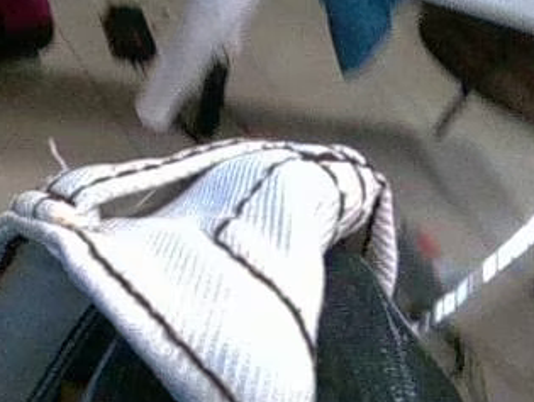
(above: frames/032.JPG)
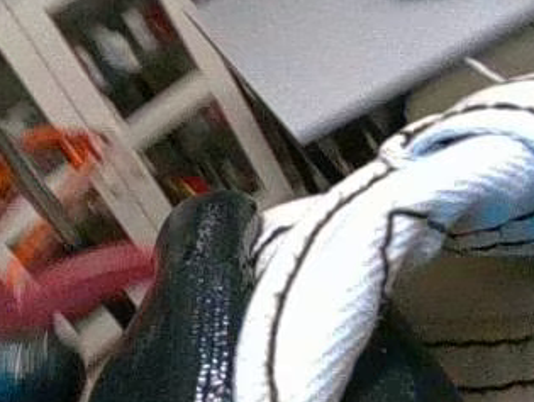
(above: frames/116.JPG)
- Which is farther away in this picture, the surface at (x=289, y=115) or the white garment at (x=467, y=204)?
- the surface at (x=289, y=115)
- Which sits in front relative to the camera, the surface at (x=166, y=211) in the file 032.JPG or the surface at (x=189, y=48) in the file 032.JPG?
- the surface at (x=166, y=211) in the file 032.JPG
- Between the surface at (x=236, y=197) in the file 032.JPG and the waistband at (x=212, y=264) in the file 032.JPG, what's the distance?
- approx. 1.4cm
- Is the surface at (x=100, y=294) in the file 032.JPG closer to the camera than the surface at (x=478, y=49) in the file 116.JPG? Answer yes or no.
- yes
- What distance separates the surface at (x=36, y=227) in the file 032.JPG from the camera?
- approx. 6.9cm
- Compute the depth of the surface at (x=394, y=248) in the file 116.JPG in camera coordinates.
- approx. 6.4cm
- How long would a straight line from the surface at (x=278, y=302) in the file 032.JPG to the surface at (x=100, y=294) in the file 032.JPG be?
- approx. 1.6cm
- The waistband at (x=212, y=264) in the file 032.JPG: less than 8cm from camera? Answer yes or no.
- yes
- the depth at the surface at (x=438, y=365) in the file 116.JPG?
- approx. 6.6cm
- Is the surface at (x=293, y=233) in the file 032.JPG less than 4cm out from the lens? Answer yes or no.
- no
